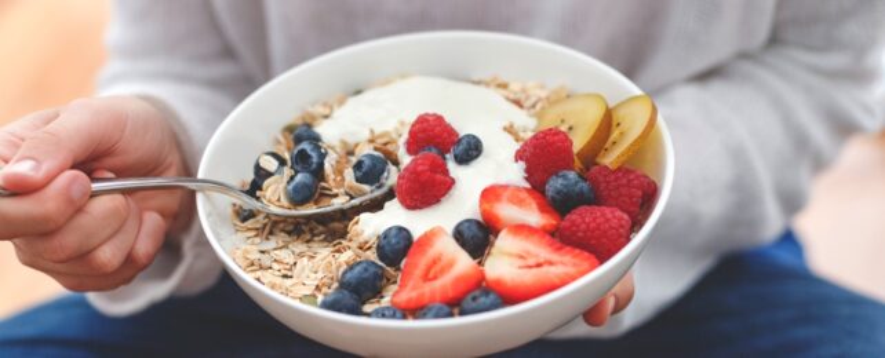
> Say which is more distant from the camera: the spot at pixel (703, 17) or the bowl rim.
The spot at pixel (703, 17)
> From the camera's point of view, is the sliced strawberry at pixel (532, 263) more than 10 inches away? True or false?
True
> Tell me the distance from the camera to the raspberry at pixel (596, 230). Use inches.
Approximately 17.3 inches
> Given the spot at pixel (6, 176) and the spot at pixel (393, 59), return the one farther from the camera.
The spot at pixel (393, 59)
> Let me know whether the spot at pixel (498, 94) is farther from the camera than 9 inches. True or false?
True
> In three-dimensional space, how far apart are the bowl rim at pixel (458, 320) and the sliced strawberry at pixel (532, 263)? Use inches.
Approximately 1.4 inches
